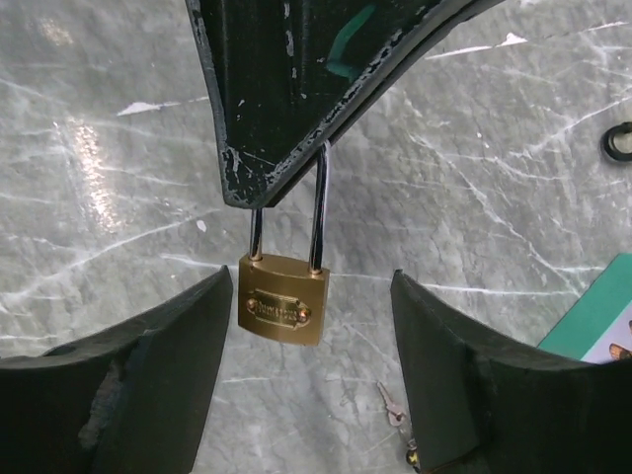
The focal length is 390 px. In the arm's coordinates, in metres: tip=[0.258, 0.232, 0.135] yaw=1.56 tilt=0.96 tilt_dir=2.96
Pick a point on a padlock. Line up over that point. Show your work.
Padlock: pixel (281, 303)
Spot straight below the gripper: (309, 283)
Offset right in the picture ≈ -0.013 m
Offset up in the picture ≈ -0.005 m
Picture right, in the arm's axes = (cos(yaw), sin(yaw)) = (cos(1.56), sin(1.56)) = (0.011, 1.000)
Picture up, in the arm's axes = (-sin(yaw), cos(yaw)) = (-1.000, 0.011)
Move = offset right * picture right + offset up * picture up = -0.013 * (0.011, 1.000) + (-0.005) * (-1.000, 0.011) = (0.005, -0.013) m
Goal = tip + move = (0.258, 0.232) + (0.005, -0.013) = (0.263, 0.219) m
Length of the move = sqrt(0.005^2 + (-0.013)^2) = 0.014 m
Lined up to begin with (within 0.02 m)? 0.014 < 0.02, so yes
